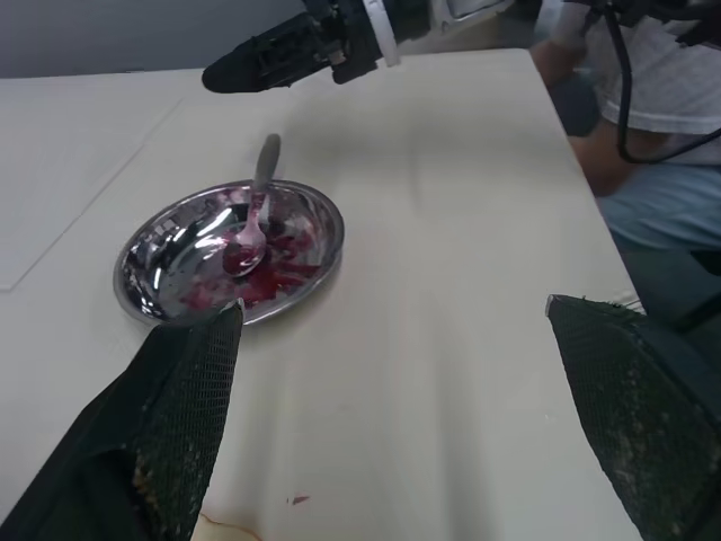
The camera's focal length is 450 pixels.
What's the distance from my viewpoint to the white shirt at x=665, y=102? Looking through the camera, the white shirt at x=665, y=102 is about 60.9 cm away.
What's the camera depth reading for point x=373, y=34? The camera is separated from point x=373, y=34 by 26.3 cm.
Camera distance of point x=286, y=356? The camera is separated from point x=286, y=356 by 24.1 cm.
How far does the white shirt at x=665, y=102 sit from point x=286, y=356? Straight-line distance, point x=286, y=356 to the white shirt at x=665, y=102: 65.3 cm.
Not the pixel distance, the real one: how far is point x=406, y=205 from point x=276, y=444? Measured in 3D, the distance from point x=406, y=205 to point x=276, y=444 is 19.2 cm.
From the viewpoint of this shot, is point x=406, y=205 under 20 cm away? no
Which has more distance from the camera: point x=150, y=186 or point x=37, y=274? Given point x=37, y=274 and point x=150, y=186, the farther one from the lens is point x=150, y=186.
